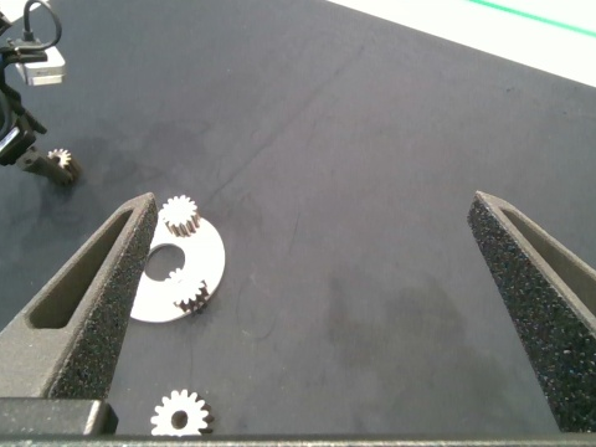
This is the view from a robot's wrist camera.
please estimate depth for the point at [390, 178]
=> Around 516 mm
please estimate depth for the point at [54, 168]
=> Around 485 mm
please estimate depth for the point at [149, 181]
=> Around 519 mm
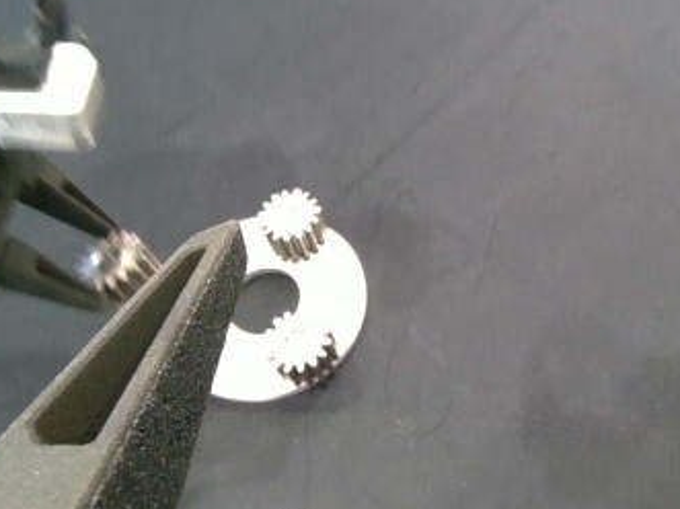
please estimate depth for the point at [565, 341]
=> Around 411 mm
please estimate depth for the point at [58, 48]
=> Around 304 mm
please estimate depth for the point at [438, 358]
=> Around 422 mm
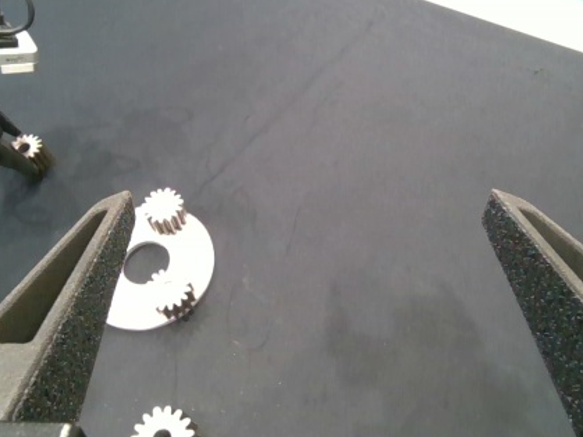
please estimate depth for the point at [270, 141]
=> Around 539 mm
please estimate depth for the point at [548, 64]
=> Around 597 mm
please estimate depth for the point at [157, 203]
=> Around 442 mm
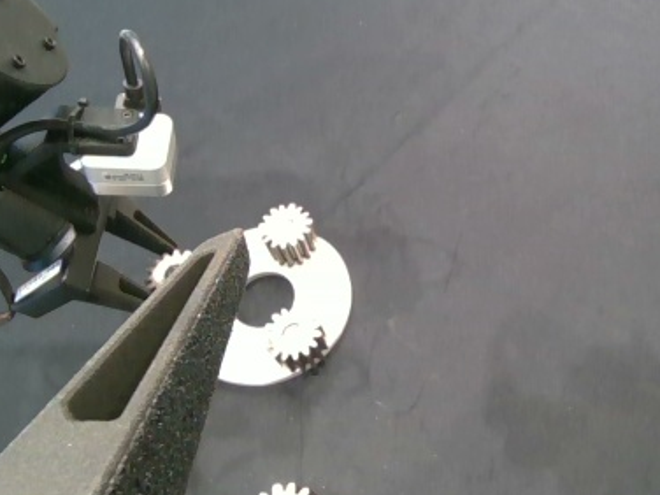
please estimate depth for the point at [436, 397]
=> Around 399 mm
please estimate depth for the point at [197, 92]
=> Around 613 mm
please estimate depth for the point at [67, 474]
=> Around 74 mm
